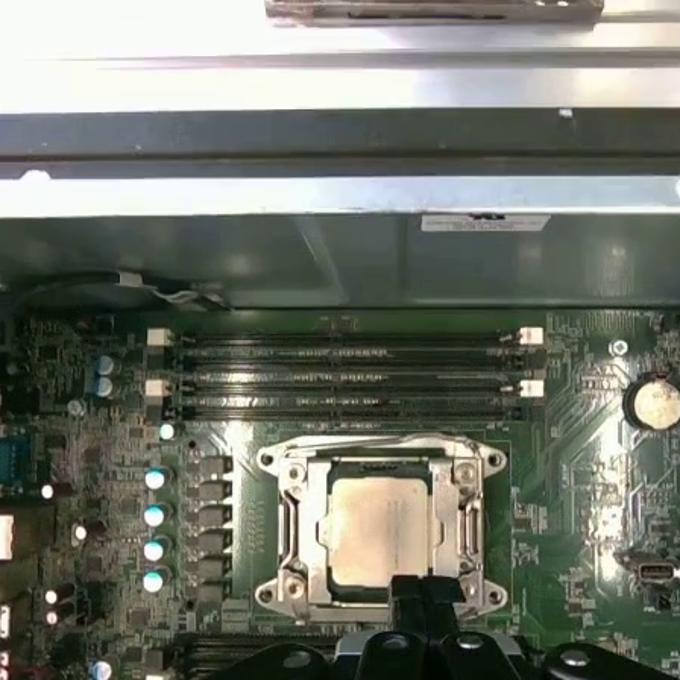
Estimate the distance between the camera and the cpu at (375, 532). I need it in cm. 24.4 centimeters
Before the grasp: does the coin cell battery at (648, 401) fit within a 4.7 centimeters grip aperture? Return a boolean. True
Work out how far the coin cell battery at (648, 401) is from the camera's viewpoint. I need it in cm. 24.7 centimeters
